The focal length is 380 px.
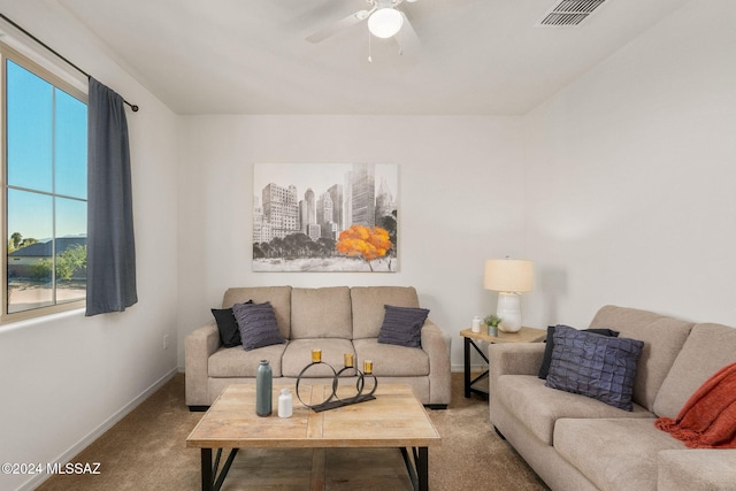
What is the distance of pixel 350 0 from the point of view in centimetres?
219

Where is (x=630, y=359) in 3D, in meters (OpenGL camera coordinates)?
(1.46, -0.63, -2.12)

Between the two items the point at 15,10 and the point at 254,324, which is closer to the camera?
the point at 15,10

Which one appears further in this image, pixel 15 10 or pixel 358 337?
pixel 358 337

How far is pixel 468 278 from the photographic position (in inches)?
164

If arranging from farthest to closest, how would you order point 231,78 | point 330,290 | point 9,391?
point 330,290, point 231,78, point 9,391

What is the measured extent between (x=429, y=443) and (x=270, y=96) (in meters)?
3.16

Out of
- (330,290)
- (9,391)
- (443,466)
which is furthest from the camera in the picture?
(330,290)

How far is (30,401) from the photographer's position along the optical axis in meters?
2.06

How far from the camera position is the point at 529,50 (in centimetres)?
278

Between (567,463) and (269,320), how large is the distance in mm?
2440

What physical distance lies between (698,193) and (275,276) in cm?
351

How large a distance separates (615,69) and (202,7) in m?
2.87

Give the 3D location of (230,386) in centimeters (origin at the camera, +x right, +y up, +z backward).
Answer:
(-88, -91, -245)

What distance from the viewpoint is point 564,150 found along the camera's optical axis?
11.5 ft

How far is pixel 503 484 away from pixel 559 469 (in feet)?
1.23

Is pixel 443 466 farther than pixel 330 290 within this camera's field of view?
No

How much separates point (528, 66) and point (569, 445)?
2.68 m

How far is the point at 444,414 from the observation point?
3.09 metres

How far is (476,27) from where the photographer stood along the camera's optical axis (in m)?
2.46

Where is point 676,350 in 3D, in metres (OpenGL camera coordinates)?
(1.67, -0.57, -2.07)

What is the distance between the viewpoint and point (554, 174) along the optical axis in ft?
12.0

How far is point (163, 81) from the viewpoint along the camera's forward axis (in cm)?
326
